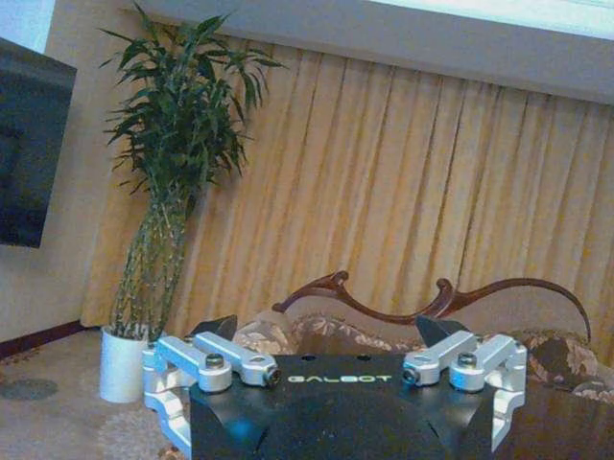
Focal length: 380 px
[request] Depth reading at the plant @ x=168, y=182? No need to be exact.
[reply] Around 2.0m.
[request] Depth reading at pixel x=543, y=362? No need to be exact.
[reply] Around 1.7m.
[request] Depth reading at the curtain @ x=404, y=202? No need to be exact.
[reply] Around 2.6m.
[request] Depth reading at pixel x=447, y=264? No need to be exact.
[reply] Around 2.6m.
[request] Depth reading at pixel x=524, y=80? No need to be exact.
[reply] Around 2.4m.
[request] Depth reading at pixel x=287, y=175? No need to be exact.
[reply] Around 2.7m.
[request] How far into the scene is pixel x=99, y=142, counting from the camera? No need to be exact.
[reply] Around 2.6m.
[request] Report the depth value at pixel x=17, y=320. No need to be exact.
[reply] Around 2.2m.
